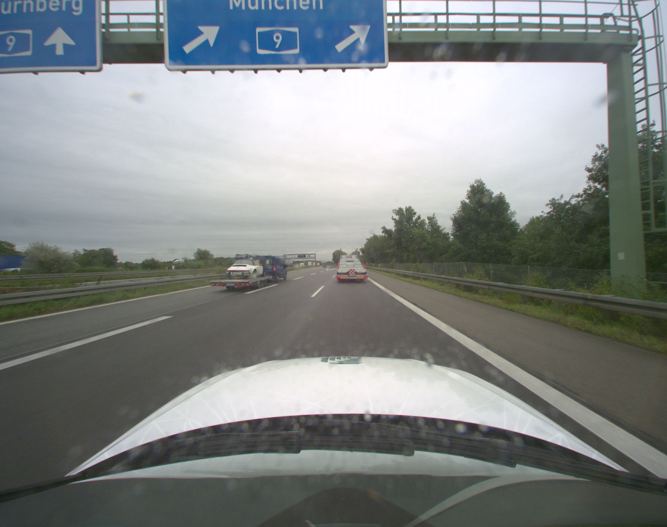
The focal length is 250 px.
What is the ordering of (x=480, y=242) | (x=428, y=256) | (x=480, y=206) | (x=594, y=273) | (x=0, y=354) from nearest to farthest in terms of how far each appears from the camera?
(x=0, y=354), (x=594, y=273), (x=480, y=242), (x=480, y=206), (x=428, y=256)

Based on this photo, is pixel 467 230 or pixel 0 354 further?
pixel 467 230

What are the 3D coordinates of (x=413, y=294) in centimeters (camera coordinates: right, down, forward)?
(359, 152, 1192)

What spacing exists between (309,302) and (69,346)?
20.7 feet

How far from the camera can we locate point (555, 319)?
638 cm

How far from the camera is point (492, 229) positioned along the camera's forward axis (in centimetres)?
2908

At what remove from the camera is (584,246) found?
12.3 metres

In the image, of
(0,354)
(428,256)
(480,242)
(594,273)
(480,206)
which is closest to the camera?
(0,354)

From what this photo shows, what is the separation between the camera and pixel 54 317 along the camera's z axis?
735 centimetres

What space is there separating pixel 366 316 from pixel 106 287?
36.7 ft

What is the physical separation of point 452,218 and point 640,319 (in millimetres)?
29982

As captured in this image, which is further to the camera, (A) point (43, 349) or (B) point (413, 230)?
(B) point (413, 230)

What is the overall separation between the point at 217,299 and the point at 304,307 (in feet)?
15.6

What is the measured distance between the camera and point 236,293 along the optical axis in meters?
12.9

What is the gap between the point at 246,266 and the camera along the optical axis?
14.7 m

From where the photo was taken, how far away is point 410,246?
42747 millimetres

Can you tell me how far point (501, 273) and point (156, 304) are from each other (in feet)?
99.5

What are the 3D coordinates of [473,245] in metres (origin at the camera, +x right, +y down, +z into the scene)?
(15.93, -1.95, 29.29)

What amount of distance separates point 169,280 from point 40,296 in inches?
256

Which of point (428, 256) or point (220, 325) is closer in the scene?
point (220, 325)

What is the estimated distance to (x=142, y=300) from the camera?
10502 mm

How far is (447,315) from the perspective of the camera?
7149 mm

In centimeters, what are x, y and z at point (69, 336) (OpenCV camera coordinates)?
(-580, 159, 538)
